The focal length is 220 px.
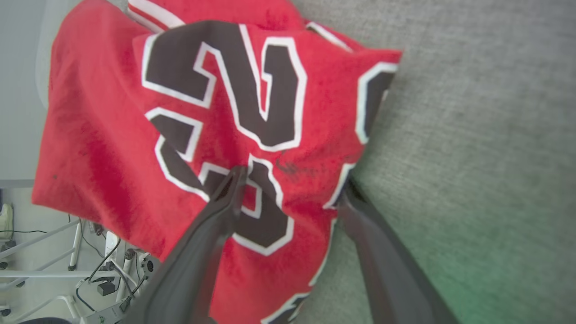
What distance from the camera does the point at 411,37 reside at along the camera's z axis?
0.233 feet

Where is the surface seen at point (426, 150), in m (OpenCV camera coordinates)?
(0.047, -0.003, 0.073)

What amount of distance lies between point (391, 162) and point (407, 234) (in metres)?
0.027

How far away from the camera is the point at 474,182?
2.57 inches

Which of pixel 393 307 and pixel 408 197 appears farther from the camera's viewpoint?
pixel 408 197

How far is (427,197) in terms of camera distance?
0.244 feet

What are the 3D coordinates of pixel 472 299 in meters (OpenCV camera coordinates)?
(0.060, 0.045, 0.068)

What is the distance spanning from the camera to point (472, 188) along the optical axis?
66 millimetres

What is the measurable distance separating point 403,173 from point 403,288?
3.7 centimetres

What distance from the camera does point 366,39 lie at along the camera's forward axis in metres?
0.080

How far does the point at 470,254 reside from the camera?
6.8cm

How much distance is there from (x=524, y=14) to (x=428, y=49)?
0.077 ft

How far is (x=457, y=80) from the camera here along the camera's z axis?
6.5 cm

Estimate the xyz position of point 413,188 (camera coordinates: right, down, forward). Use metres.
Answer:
(0.044, 0.010, 0.076)

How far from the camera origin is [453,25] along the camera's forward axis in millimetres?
63

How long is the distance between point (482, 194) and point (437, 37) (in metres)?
0.050

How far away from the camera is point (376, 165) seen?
3.25 inches

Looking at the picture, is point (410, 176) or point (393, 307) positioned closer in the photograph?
point (393, 307)

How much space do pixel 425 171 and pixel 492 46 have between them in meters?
0.040
